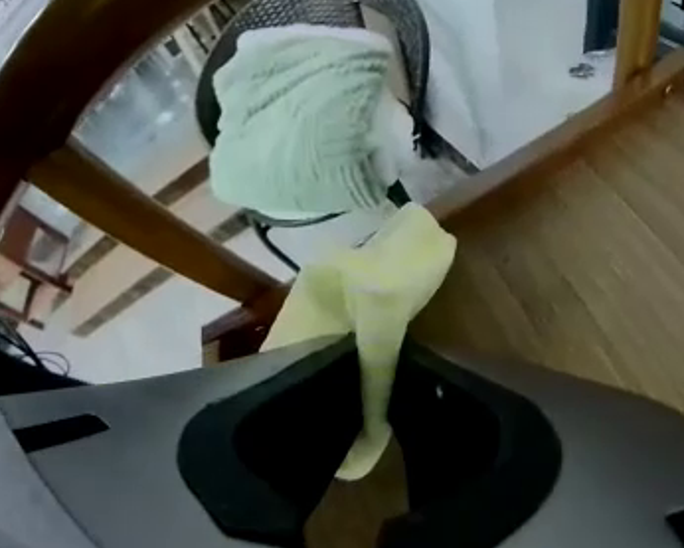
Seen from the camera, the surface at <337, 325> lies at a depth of 130 millimetres.
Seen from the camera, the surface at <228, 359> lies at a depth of 143 millimetres.
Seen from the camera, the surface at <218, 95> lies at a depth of 518 millimetres.
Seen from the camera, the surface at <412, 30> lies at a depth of 400 millimetres.
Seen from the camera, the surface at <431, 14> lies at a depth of 436 millimetres.
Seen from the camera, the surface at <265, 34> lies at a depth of 526 millimetres.
